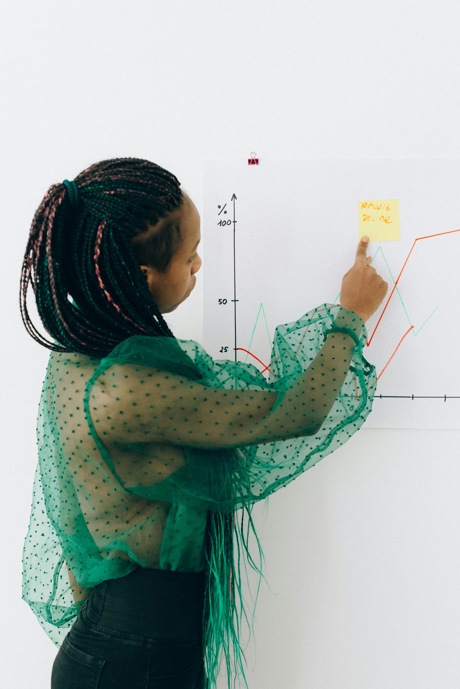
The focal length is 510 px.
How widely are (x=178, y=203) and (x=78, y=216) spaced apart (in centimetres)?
13

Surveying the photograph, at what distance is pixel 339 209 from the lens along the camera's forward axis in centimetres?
93

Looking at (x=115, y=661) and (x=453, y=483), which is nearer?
(x=115, y=661)

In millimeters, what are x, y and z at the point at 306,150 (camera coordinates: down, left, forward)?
(-358, -142, 941)

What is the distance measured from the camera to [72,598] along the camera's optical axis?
0.82m

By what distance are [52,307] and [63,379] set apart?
4.0 inches

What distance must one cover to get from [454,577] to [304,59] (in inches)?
39.5

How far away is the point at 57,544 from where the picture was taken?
0.82 metres

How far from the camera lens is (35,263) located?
649 millimetres

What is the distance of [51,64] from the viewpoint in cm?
97

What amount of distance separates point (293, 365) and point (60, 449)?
0.35 meters

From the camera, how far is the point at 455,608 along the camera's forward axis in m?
0.96

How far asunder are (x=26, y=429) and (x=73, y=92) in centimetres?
66

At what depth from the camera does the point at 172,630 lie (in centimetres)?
68

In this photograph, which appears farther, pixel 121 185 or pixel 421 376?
pixel 421 376

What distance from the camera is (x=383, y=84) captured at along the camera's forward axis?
3.08ft

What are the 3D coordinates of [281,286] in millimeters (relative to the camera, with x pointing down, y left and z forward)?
(-107, -96, 943)

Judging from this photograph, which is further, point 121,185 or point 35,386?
point 35,386

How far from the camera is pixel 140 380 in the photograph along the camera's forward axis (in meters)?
0.61

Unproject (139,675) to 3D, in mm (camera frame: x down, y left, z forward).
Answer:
(426, 116, 658)

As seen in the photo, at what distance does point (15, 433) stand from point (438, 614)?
89 centimetres
